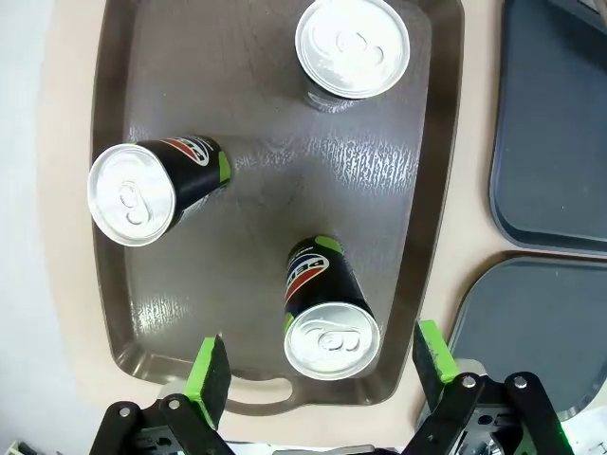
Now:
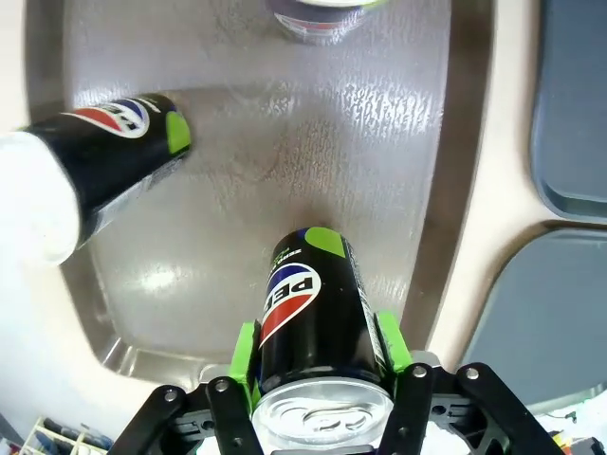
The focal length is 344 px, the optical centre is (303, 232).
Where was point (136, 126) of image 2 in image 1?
[203, 158]
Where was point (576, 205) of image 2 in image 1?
[530, 236]
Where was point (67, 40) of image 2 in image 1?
[131, 82]
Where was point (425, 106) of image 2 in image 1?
[405, 160]
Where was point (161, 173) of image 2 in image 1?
[211, 196]
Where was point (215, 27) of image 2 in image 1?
[254, 90]
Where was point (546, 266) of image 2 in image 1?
[509, 289]
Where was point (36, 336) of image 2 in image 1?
[53, 339]
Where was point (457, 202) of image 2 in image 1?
[429, 231]
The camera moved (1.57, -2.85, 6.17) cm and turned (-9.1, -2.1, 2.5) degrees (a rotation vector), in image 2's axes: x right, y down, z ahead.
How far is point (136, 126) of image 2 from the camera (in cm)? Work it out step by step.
Same point in image 1: (203, 158)
Lens distortion: too large to triangulate
Depth by eye ≈ 13.4 cm
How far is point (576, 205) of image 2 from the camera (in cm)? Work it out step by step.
Same point in image 1: (530, 236)
Lens distortion: too large to triangulate
Depth by eye ≈ 21.2 cm
